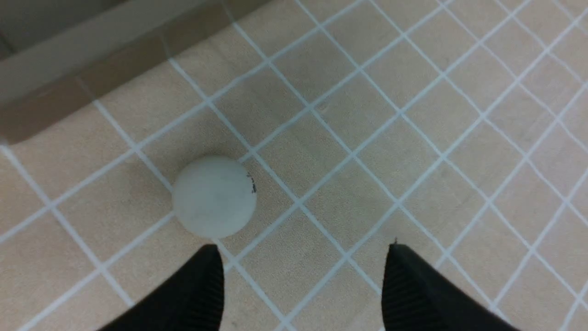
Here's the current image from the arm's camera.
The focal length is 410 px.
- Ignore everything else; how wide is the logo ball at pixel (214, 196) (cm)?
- 3.8 centimetres
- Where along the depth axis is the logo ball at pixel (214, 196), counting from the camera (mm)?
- 180 millimetres
